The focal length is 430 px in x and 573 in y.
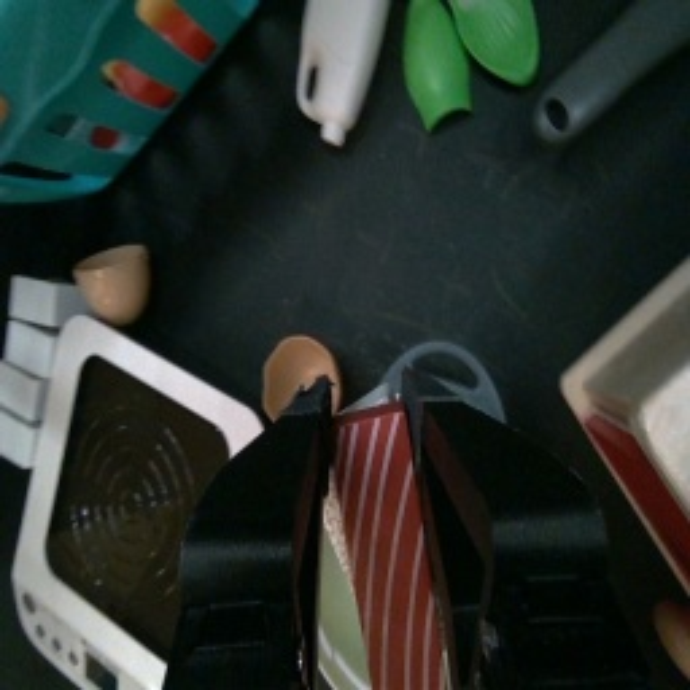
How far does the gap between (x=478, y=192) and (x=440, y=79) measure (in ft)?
0.159

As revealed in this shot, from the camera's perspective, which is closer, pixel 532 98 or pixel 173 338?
pixel 532 98

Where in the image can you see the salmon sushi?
(400, 580)

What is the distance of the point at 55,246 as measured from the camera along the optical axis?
306 mm

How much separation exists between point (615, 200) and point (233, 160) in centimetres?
21.8

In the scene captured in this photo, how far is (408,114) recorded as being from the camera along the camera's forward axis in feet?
0.780

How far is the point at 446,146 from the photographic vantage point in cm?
23.3

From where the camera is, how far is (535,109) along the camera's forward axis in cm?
22.1

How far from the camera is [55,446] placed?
26.9cm

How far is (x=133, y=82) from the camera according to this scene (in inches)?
8.80

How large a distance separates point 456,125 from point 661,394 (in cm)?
14.4

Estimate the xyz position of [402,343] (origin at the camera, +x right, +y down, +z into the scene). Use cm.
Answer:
(3.1, 0.0, 23.8)

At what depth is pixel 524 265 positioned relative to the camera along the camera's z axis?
222 millimetres

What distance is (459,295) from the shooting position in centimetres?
23.1

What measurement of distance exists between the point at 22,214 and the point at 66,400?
12.7cm

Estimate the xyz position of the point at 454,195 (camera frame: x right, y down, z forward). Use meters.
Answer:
(0.059, -0.061, 0.231)

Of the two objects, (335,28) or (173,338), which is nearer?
(335,28)
